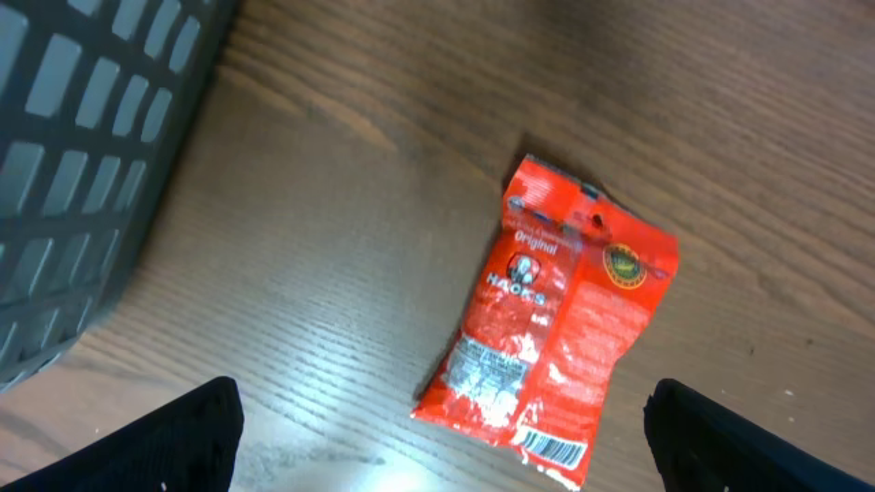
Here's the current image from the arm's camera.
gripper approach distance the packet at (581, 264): 145 millimeters
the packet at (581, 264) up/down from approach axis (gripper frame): down: 44 millimeters
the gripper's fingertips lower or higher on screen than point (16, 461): higher
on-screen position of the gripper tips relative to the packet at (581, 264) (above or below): below
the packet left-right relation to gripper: right
